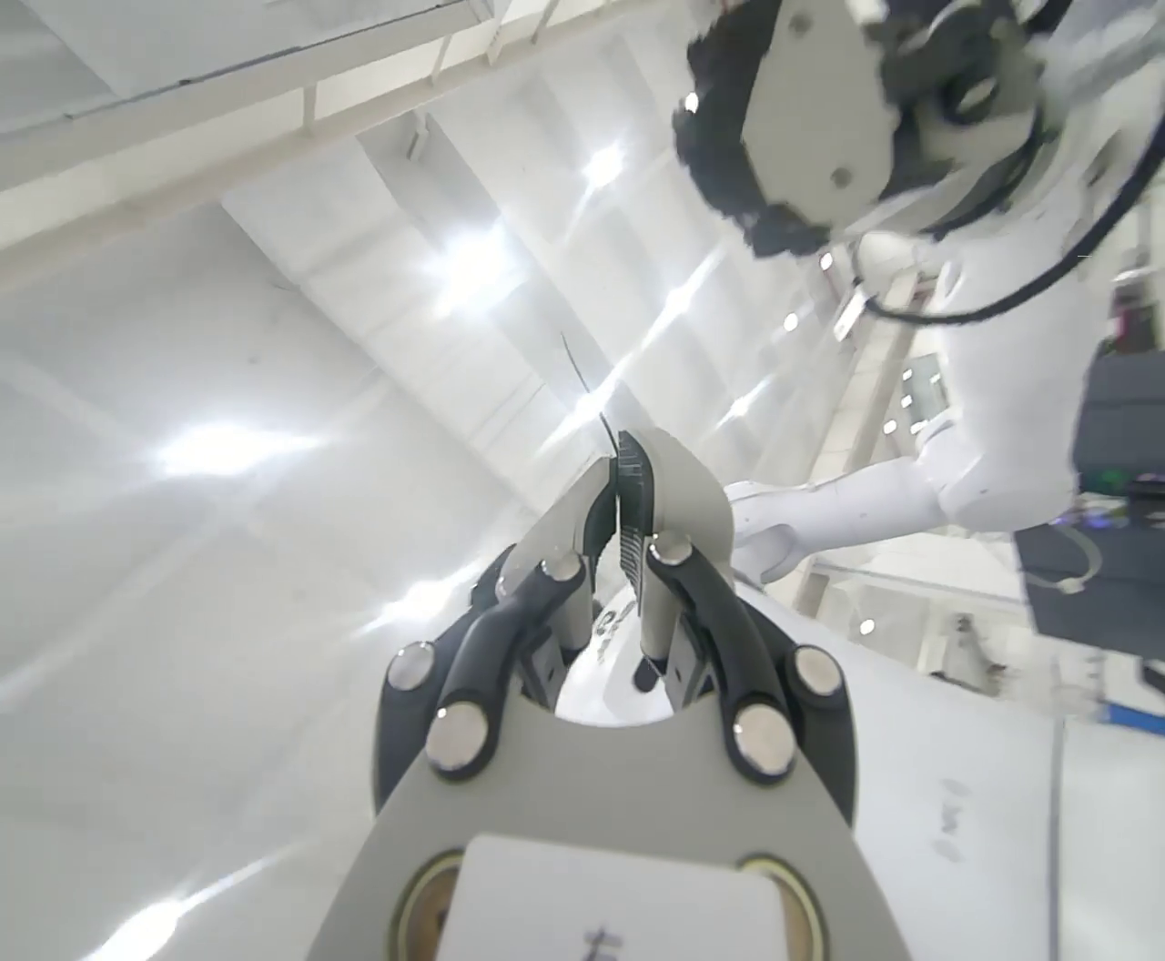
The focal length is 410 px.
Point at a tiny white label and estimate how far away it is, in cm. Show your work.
Pixel: (523, 899)
Endpoints: (453, 898), (779, 898)
Size in the image = 779 - 453 = 326 px
Real size ≈ 3.7 cm
Distance = focal length * real size / size in the image = 410 * 3.7 / 326 = 4.7 cm
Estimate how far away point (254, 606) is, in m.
3.557
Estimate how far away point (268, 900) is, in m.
2.999
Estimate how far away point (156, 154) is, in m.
3.136
